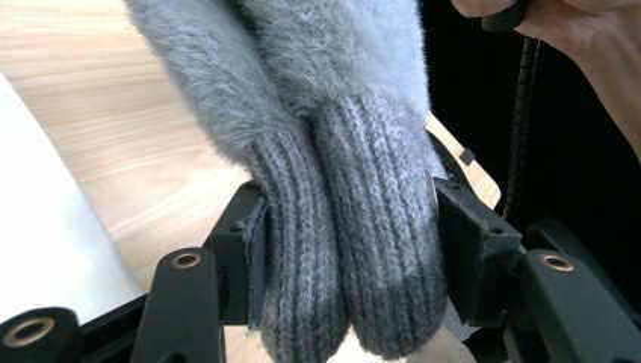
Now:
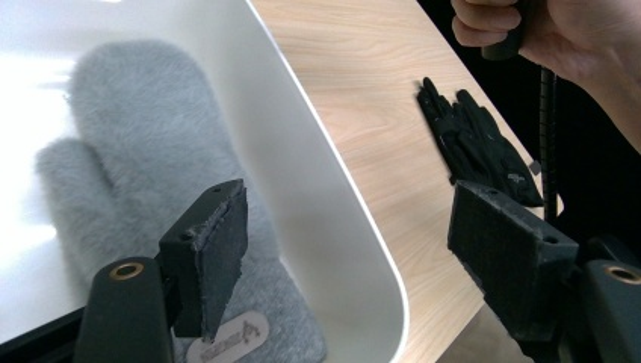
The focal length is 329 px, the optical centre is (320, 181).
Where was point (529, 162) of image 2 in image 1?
[460, 152]
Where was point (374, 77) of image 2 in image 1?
hidden
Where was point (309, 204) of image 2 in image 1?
hidden
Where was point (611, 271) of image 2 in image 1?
on the gripper
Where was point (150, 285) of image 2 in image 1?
on the gripper
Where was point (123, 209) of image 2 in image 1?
out of view
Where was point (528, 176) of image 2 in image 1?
[457, 170]
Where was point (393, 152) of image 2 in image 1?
hidden
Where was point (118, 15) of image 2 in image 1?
out of view
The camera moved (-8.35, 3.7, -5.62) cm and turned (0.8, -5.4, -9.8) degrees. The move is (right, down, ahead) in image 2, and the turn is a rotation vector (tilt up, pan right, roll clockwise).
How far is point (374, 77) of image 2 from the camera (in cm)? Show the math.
Match in image 1: hidden, so can't triangulate
Depth by eye: about 45.0 cm
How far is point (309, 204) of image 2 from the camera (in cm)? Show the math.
Match in image 1: hidden, so can't triangulate
Depth by eye: about 21.5 cm
